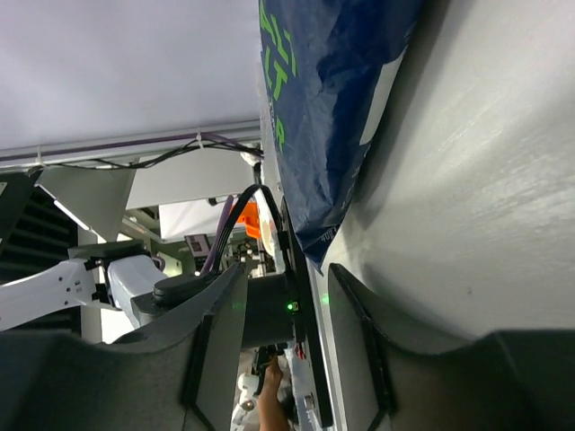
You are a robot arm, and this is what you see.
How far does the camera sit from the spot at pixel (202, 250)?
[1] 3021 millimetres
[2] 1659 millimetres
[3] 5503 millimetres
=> 1
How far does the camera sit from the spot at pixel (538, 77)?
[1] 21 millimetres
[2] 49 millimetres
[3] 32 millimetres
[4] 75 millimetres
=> 2
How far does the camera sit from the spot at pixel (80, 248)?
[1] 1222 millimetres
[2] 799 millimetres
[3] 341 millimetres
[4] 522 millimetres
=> 4
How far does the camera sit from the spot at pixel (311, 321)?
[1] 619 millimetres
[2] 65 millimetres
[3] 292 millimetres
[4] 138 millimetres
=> 3
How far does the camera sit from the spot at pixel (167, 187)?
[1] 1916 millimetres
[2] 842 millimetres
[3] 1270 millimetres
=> 1
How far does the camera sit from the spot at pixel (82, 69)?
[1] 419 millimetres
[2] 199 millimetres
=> 1
